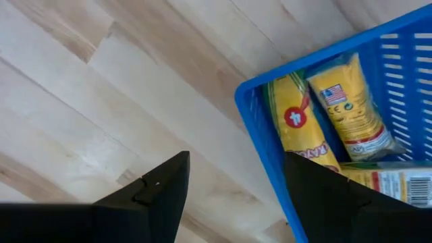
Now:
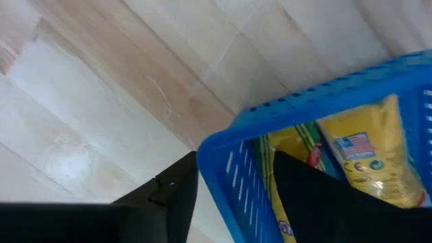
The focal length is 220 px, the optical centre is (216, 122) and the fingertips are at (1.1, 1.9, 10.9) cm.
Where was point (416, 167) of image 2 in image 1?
[379, 110]
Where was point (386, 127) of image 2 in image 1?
[353, 79]
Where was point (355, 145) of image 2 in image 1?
[334, 94]
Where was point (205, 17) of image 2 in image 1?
[225, 12]
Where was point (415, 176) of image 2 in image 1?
[377, 115]
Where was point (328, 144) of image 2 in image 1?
[316, 95]
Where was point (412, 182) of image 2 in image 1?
[374, 119]
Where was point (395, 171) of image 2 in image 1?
[361, 109]
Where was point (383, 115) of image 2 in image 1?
[350, 71]
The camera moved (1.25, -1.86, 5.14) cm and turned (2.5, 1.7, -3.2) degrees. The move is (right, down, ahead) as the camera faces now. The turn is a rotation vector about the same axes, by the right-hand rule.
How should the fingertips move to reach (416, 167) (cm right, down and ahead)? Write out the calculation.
Same point in image 1: (379, 110)
Lens distortion: small
Corrected for the turn = (379, 110) rotated by (-2.5, -1.7, 3.2) degrees = (369, 128)
Disparity in x = 369 - 416 = -47 px
Pixels from centre = 369 - 216 = 153 px
Depth = (focal length × move right - pixels from centre × move ahead) / disparity = (220 × 1.25 - 153 × 5.14) / (-47) = (275 - 786.42) / (-47) = -511.42 / (-47) = 10.9 cm
Right of the camera ≈ 10.1 cm
Down from the camera ≈ 2.2 cm
Offset = (right, down, depth) - fingertips = (10.1, 2.2, 10.9) - (1.1, 1.9, 10.9) = (9.0, 0.3, 0.0) cm
If I closed now, would that point be between the fingertips? no
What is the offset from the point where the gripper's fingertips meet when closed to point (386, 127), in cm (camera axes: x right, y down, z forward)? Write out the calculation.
Same point in image 1: (353, 79)
Lens distortion: small
Corrected for the turn = (353, 79) rotated by (-2.5, -1.7, 3.2) degrees = (345, 97)
Disparity in x = 345 - 386 = -41 px
Pixels from centre = 345 - 216 = 129 px
Depth = (focal length × move right - pixels from centre × move ahead) / disparity = (220 × 1.25 - 129 × 5.14) / (-41) = (275 - 663.06) / (-41) = -388.06 / (-41) = 9.5 cm
Right of the camera = (x - centre x) × depth / focal length = (386 - 216) × 9.5 / 220 = 7.3 cm
Down from the camera = (y - centre y) × depth / focal length = (127 - 122) × 9.5 / 220 = 0.2 cm
Offset = (right, down, depth) - fingertips = (7.3, 0.2, 9.5) - (1.1, 1.9, 10.9) = (6.2, -1.7, -1.4) cm
If I closed now, would that point be between the fingertips? no
